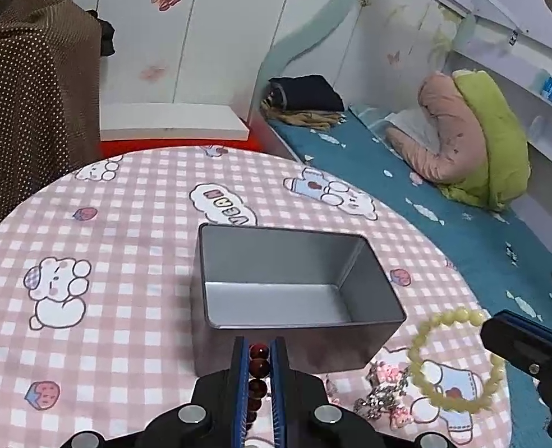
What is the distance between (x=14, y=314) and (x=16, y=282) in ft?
0.115

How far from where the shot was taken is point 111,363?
0.210 m

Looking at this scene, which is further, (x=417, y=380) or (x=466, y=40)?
(x=466, y=40)

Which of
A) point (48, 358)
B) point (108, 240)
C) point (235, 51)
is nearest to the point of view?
point (48, 358)

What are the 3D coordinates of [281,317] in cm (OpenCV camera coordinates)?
(0.5, 7.9, 28.3)

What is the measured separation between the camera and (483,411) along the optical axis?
249mm

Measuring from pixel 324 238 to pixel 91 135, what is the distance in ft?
3.105

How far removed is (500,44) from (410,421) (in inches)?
82.69

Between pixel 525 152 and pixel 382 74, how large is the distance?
0.870 m

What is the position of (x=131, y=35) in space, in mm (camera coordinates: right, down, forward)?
(-580, -802, 1188)

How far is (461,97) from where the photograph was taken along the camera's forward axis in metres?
1.305

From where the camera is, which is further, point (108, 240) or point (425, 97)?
point (425, 97)

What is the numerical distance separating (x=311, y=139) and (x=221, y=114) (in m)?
0.417

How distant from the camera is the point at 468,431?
23.0 centimetres

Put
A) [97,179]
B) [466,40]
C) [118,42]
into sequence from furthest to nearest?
[466,40] → [118,42] → [97,179]

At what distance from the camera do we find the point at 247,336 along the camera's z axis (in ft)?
0.635

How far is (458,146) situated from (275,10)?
3.206 feet

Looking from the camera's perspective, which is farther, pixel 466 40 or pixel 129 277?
pixel 466 40

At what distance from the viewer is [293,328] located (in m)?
0.200

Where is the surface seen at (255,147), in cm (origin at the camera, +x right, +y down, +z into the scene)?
(-8.2, -31.8, 139.9)

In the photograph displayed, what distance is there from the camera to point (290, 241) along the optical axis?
0.281 meters

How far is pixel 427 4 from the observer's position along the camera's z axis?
1498 mm

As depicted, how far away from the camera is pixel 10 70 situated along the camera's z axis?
0.503 meters
